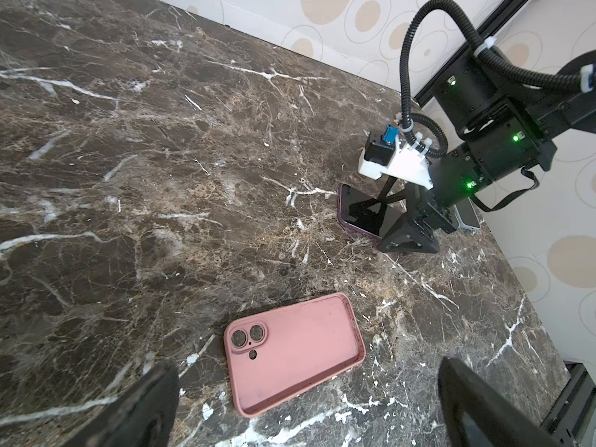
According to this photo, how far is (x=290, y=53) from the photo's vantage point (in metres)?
0.522

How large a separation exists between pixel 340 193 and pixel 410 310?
0.186m

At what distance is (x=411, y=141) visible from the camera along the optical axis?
0.309m

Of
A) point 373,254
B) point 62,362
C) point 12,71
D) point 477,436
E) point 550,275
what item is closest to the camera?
point 477,436

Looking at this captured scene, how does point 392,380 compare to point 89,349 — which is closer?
point 89,349

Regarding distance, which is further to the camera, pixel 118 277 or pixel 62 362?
pixel 118 277

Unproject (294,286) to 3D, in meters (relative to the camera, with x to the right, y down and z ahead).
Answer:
(-0.003, 0.066, 0.298)

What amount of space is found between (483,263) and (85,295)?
620mm

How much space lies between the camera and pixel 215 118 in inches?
13.94

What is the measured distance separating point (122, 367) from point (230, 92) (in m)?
0.336

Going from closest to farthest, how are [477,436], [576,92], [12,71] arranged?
[477,436] < [576,92] < [12,71]

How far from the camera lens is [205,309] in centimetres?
24.5

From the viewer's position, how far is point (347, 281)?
335 millimetres

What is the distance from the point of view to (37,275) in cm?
20.2

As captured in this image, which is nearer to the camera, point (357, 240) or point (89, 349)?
point (89, 349)

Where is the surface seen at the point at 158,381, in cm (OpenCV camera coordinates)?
(-4.4, 4.7, 8.4)

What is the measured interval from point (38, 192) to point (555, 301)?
34.46 inches

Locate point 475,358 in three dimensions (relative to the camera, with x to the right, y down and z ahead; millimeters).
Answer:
(267, 189, 384)

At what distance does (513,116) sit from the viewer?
0.833ft

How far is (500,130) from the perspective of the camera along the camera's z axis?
0.263 m

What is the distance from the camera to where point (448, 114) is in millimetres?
300

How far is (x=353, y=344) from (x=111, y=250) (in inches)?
10.05

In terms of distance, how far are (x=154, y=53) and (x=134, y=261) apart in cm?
26.9
